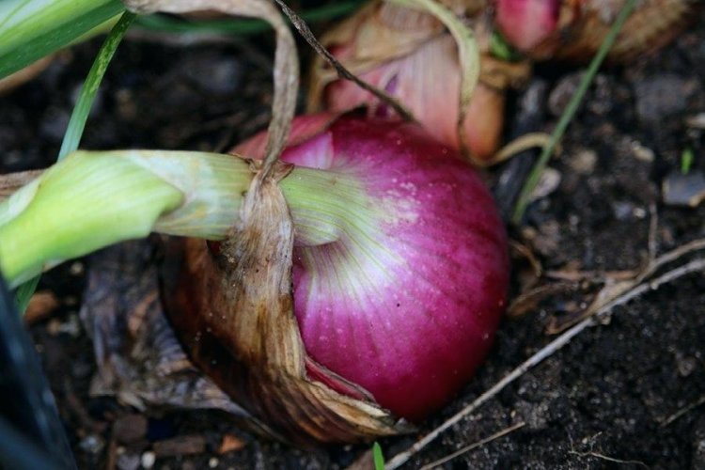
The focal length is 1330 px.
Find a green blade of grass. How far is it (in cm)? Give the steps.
Pixel: (80, 122)
Endpoints: (18, 308), (125, 12)
Apparent size = √((125 − 18)² + (308 − 12)²) = 315 px
Real size ≈ 6.9 cm
Depth = focal length × real size ÷ apparent size = 1330 × 6.9 ÷ 315 = 29.1 cm
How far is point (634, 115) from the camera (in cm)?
37.3
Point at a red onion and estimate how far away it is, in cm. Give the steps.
Pixel: (397, 264)
Endpoints: (368, 120), (428, 411)
Apparent size = √((428 − 368)² + (411 − 120)²) = 297 px
Real size ≈ 6.7 cm
Depth = focal length × real size ÷ apparent size = 1330 × 6.7 ÷ 297 = 30.0 cm
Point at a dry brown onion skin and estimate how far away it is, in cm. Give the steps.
Pixel: (263, 327)
Endpoints: (221, 245), (322, 440)
Apparent size = √((322 − 221)² + (440 − 245)²) = 220 px
Real size ≈ 4.9 cm
Depth = focal length × real size ÷ apparent size = 1330 × 4.9 ÷ 220 = 29.6 cm
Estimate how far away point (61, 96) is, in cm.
40.6
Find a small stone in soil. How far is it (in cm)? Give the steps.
Pixel: (180, 446)
Endpoints: (153, 449), (205, 443)
Apparent size = √((205 − 153)² + (449 − 443)²) = 52 px
Real size ≈ 1.3 cm
Depth = focal length × real size ÷ apparent size = 1330 × 1.3 ÷ 52 = 33.2 cm
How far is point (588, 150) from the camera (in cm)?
37.0
